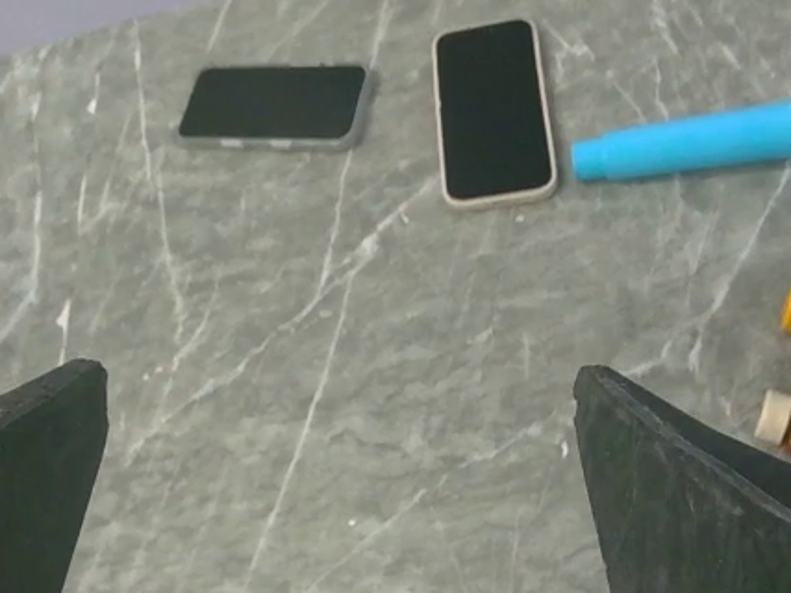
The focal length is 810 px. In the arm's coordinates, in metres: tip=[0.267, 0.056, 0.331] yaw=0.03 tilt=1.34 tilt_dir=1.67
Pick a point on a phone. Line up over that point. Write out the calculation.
Phone: pixel (491, 97)
Where the gripper would land: (528, 575)
Gap right in the picture: about 0.003 m
Gap up in the picture: about 0.314 m
Picture right, in the arm's axes = (cos(yaw), sin(yaw)) = (cos(0.03), sin(0.03)) = (1.000, 0.030)
Picture up, in the arm's axes = (-sin(yaw), cos(yaw)) = (-0.030, 1.000)
Move = gap right * picture right + gap up * picture up = 0.003 * (1.000, 0.030) + 0.314 * (-0.030, 1.000) = (-0.006, 0.314) m
Goal = tip + move = (0.267, 0.056) + (-0.006, 0.314) = (0.261, 0.370) m
Distance to move = sqrt((-0.006)^2 + 0.314^2) = 0.314 m
Already lined up (within 0.02 m)? 0.314 >= 0.02, so no
